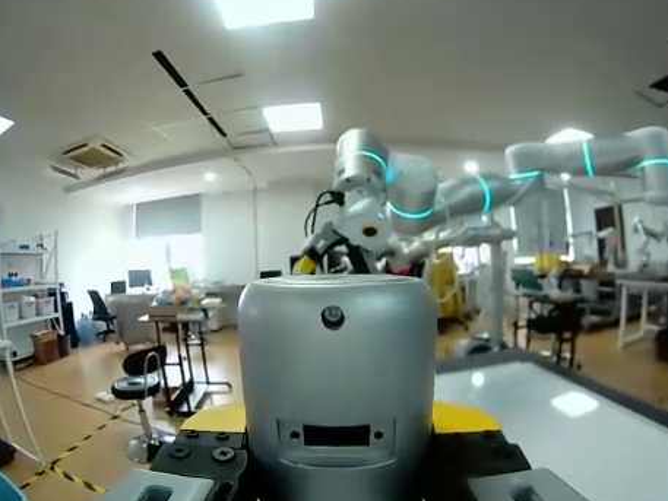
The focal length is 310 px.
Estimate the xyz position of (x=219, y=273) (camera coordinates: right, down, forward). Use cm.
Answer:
(-177.2, 34.6, 457.8)

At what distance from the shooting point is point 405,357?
6.7 cm

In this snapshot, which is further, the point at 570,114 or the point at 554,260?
the point at 554,260

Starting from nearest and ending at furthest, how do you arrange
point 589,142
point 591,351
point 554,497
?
point 554,497, point 589,142, point 591,351

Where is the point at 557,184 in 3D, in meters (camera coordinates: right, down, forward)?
(3.365, -1.066, 3.737)

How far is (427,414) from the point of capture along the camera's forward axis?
0.070 m

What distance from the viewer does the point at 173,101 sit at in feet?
7.920

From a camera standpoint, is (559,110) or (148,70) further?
(559,110)

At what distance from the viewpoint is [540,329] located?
2120 millimetres

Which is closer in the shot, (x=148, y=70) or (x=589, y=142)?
(x=589, y=142)

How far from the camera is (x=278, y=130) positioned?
349.0 centimetres

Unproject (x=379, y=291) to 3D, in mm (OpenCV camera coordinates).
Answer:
(10, 9, 69)

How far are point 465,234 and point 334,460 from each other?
1.596m

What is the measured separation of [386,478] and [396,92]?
3156mm

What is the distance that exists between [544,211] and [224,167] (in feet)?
15.878

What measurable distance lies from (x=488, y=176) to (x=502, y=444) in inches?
28.76

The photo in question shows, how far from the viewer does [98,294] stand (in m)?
3.804

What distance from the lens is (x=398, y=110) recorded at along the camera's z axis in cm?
306.3

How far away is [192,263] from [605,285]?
6.798 metres

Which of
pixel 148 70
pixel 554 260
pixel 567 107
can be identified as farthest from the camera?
pixel 554 260

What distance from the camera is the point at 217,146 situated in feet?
12.335

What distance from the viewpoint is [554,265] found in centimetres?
371.2

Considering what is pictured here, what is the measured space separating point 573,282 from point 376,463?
270.1 centimetres
